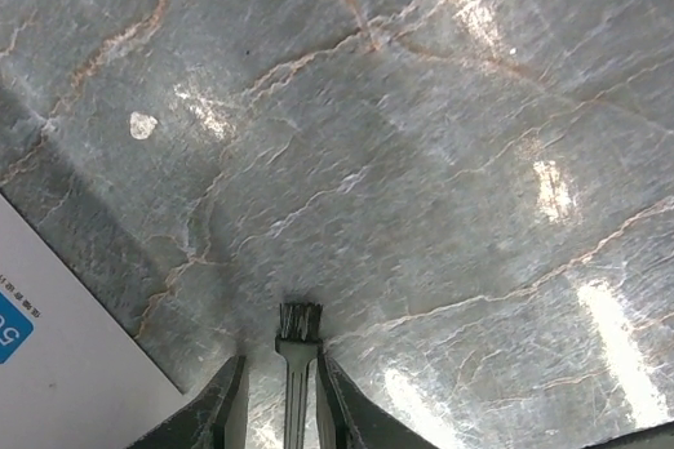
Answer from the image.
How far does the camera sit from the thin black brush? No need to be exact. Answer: 6 inches
